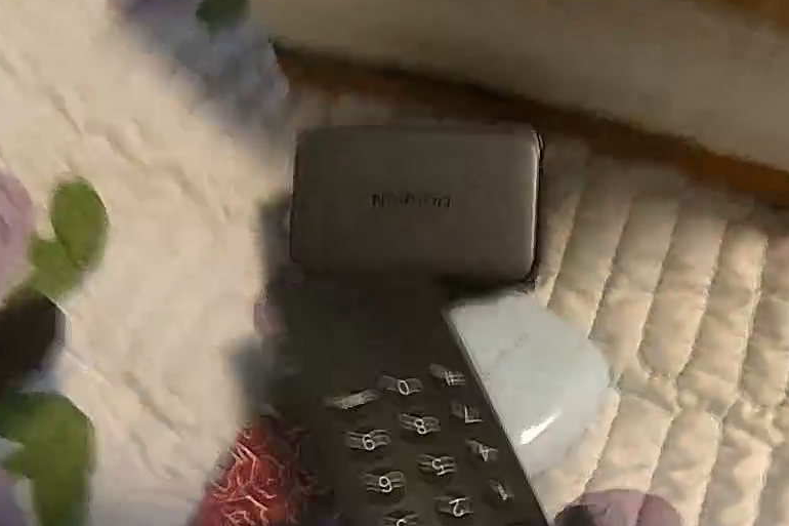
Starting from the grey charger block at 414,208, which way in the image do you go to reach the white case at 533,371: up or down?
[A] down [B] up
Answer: [A]
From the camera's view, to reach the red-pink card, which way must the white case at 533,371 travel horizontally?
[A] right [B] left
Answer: [B]
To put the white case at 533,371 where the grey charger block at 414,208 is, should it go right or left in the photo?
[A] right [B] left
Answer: [B]
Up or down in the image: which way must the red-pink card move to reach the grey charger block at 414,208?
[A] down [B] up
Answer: [B]
